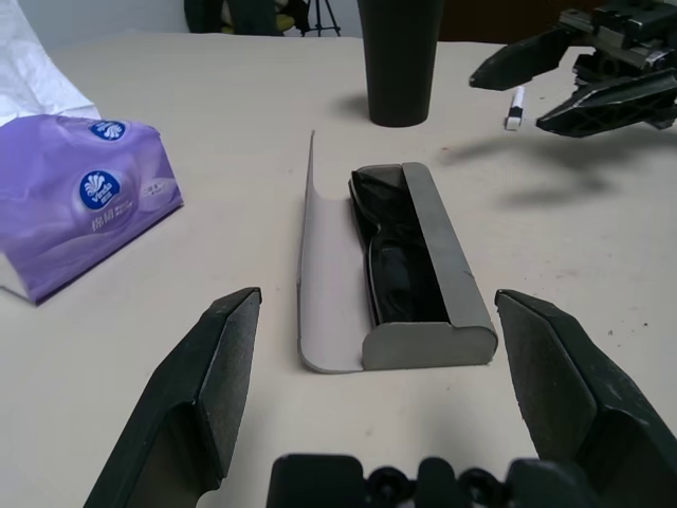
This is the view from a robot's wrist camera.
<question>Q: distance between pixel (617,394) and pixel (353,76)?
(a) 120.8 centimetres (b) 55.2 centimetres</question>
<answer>b</answer>
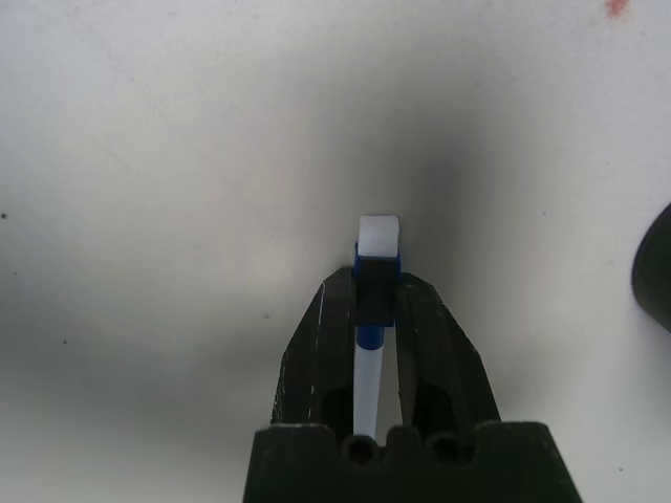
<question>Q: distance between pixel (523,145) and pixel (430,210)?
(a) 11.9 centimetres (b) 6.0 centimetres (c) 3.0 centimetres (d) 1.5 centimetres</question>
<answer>c</answer>
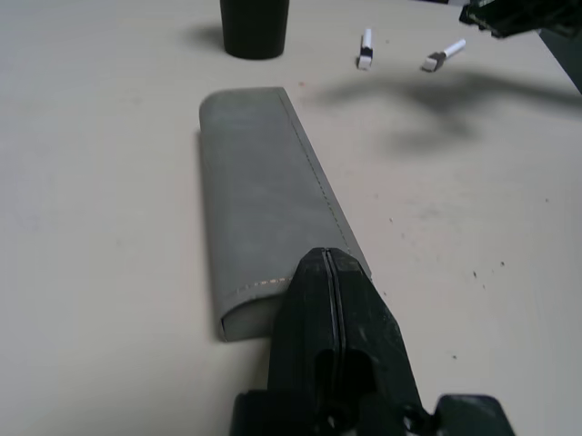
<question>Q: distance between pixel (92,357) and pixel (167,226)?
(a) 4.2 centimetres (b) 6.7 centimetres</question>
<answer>b</answer>
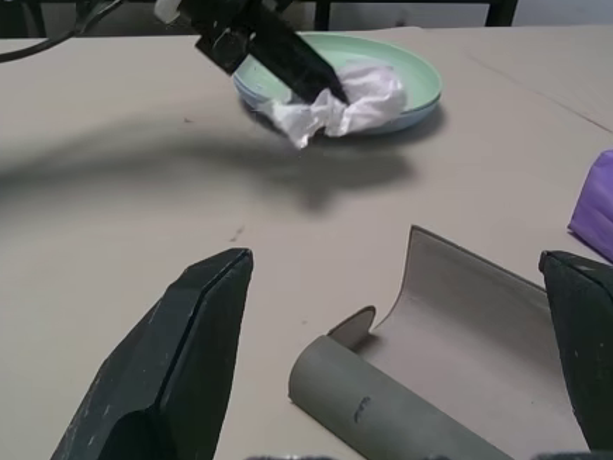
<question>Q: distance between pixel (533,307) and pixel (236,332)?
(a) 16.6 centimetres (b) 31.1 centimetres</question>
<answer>a</answer>
